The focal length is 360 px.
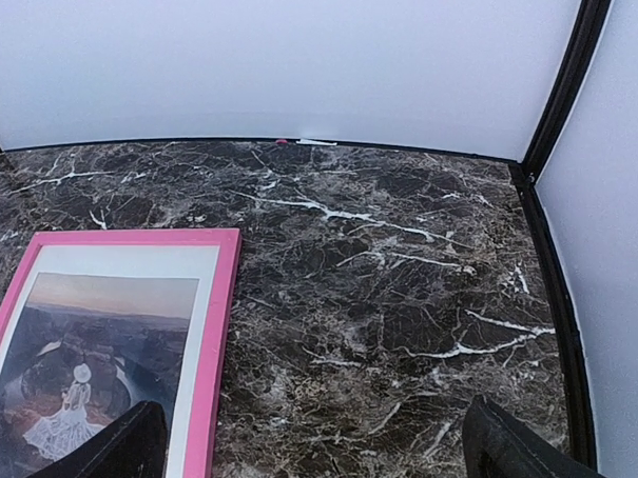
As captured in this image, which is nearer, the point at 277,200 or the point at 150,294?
the point at 150,294

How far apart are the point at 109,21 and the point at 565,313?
776mm

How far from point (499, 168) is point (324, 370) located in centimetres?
41.2

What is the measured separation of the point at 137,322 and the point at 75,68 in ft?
1.576

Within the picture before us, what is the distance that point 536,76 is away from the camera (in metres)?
0.437

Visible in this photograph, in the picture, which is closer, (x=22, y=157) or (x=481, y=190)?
(x=481, y=190)

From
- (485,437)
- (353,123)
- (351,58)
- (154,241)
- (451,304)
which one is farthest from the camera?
(353,123)

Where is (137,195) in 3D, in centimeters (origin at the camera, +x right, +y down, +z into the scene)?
(-27.2, -6.6, 49.3)

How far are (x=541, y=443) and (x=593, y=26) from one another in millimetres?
546

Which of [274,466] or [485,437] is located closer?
[485,437]

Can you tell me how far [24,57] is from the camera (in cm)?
46.4

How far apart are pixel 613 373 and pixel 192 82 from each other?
28.04 inches

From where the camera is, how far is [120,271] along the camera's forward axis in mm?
399

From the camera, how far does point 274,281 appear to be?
0.400 meters

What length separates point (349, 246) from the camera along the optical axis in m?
0.429

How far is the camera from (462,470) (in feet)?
0.877

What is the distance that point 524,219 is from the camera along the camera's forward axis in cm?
45.4

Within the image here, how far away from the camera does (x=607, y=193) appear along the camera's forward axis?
1.179 ft

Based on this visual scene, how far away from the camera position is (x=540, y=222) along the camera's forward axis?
18.74 inches

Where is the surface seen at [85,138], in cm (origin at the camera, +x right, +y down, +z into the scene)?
(-47.4, -20.7, 61.3)

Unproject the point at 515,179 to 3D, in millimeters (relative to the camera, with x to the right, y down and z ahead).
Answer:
(317, -97, 521)

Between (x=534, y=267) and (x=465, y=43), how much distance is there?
12.44 inches

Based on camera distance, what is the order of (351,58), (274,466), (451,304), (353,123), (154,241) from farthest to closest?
(353,123) > (351,58) > (154,241) > (451,304) > (274,466)
